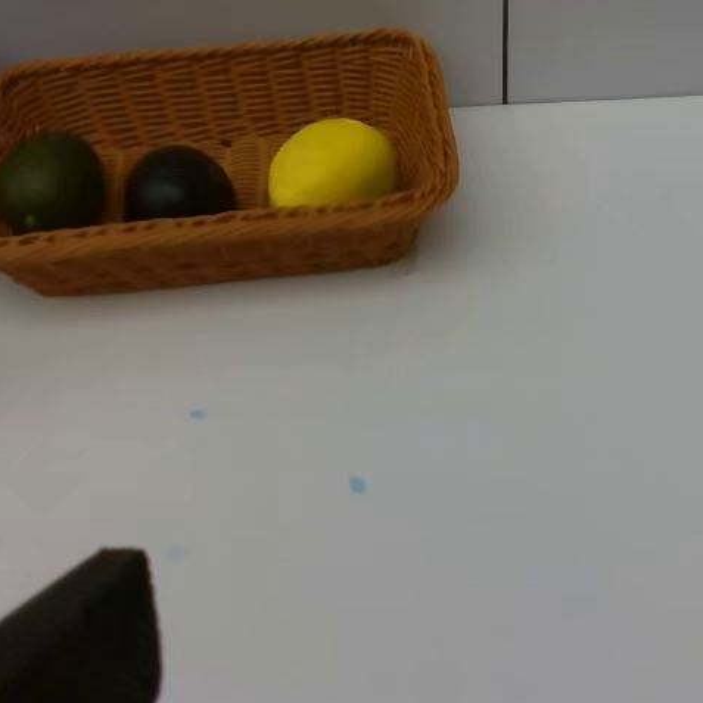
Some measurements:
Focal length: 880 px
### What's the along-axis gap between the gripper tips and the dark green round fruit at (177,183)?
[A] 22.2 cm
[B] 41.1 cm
[B]

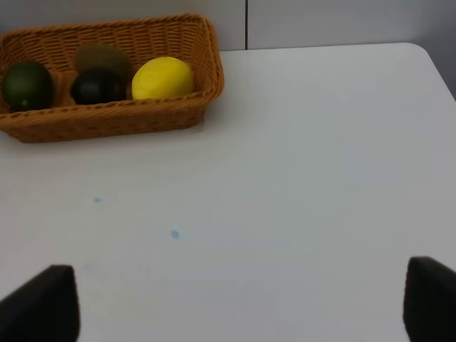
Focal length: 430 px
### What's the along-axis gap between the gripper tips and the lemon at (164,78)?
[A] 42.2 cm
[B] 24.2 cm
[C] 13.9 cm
[A]

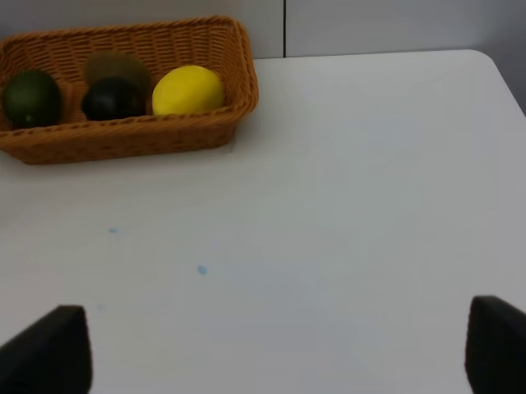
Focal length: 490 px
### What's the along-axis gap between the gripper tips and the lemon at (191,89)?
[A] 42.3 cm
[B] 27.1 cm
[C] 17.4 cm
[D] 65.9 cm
[A]

